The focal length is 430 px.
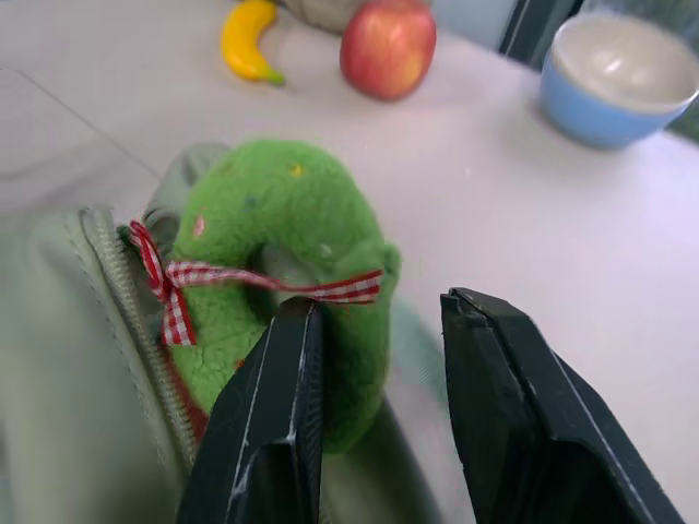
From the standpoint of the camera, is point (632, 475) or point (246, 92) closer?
point (632, 475)

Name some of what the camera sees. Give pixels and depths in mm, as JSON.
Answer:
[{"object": "green plush keychain", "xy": [287, 207], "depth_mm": 88}]

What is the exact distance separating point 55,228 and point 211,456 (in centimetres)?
7.7

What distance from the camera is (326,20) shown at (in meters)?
0.437

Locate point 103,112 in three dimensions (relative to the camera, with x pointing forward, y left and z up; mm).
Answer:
(357, 202, 126)

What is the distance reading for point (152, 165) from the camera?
0.328 m

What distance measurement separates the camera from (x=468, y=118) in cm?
40.7

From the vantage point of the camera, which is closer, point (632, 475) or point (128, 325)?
point (632, 475)

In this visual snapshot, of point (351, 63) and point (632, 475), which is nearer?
point (632, 475)

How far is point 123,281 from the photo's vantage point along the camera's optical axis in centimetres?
10.3

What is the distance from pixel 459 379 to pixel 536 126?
1.317 feet

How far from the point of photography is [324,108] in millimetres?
390

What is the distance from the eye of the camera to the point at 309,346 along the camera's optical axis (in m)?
0.075

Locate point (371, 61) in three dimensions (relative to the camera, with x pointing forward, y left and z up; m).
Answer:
(0.369, -0.025, 0.173)

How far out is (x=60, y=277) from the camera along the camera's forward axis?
0.099 metres

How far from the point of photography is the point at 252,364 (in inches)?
2.74

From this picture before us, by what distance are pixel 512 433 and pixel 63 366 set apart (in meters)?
0.094

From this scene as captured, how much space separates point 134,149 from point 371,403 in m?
0.320
